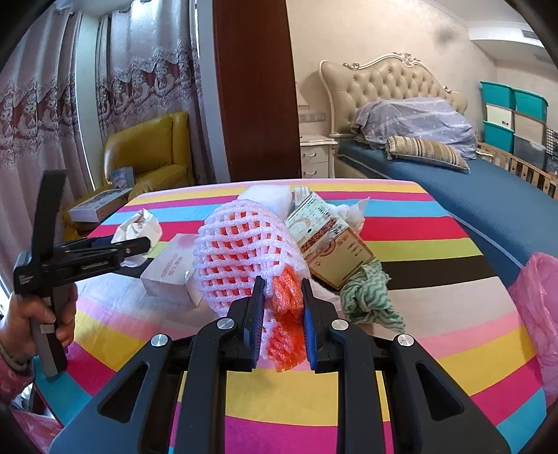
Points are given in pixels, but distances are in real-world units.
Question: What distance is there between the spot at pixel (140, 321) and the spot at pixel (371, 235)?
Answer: 31.1 cm

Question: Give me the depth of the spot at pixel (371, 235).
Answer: 28.4 cm

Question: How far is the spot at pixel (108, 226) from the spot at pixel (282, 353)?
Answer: 52.3 cm

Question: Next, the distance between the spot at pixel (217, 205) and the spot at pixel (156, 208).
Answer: 18.0 cm

